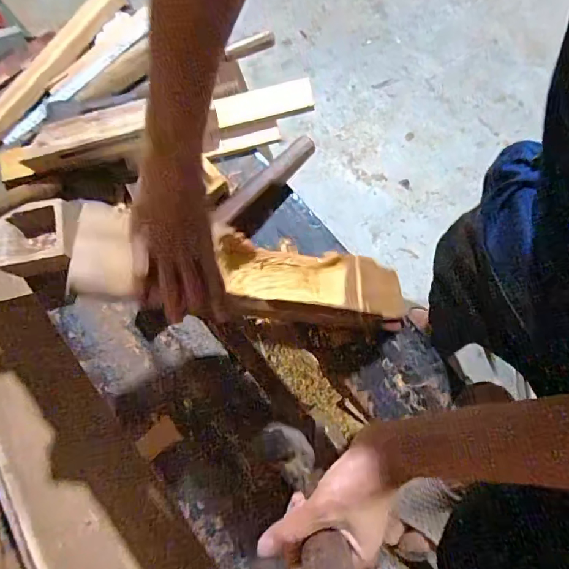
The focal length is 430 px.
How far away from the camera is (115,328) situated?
619mm

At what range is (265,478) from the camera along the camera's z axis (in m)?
0.57

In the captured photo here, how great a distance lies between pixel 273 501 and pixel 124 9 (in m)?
0.80

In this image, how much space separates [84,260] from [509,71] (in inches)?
60.56

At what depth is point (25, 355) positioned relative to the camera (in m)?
0.99

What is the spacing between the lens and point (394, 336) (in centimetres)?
58.7

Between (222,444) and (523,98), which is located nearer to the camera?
(222,444)

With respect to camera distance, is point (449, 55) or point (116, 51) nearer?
point (116, 51)

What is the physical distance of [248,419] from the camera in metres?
0.59

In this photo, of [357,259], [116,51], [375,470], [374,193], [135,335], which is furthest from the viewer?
[374,193]

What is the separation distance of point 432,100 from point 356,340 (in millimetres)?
1129

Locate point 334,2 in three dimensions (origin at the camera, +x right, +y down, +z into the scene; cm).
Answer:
(16.9, -95.6, 141.4)

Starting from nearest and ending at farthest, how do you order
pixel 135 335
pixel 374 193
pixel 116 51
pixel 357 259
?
pixel 357 259
pixel 135 335
pixel 116 51
pixel 374 193

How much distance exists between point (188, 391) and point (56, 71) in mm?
553

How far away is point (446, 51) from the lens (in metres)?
1.43

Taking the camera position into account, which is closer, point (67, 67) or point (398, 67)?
point (67, 67)

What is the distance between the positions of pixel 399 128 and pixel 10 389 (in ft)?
4.16

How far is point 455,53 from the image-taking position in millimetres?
1436

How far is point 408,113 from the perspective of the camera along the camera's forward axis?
4.504 ft

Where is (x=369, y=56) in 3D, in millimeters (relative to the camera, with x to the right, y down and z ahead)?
(293, -788, 1438)

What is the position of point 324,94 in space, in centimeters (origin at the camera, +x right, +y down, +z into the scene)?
(13.4, -63.4, 140.0)

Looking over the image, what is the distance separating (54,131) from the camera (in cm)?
63.5

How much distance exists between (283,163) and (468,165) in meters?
0.92
